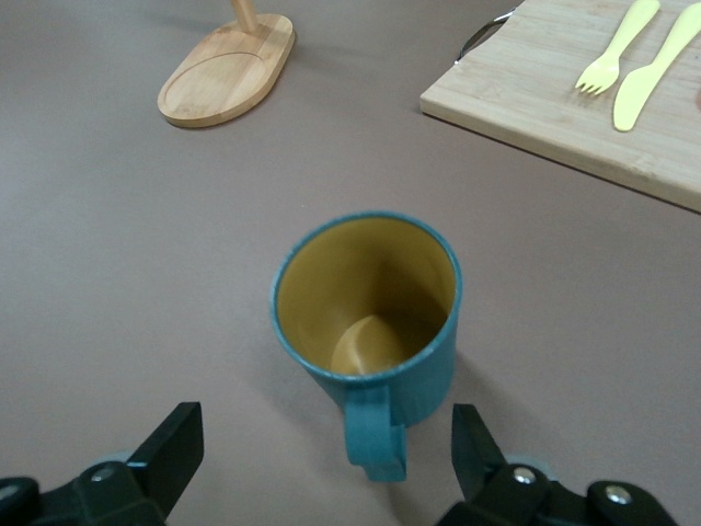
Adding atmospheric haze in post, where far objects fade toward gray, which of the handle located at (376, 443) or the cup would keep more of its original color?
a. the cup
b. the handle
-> b
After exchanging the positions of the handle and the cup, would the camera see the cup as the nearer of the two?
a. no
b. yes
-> b
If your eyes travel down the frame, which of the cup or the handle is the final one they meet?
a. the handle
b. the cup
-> a
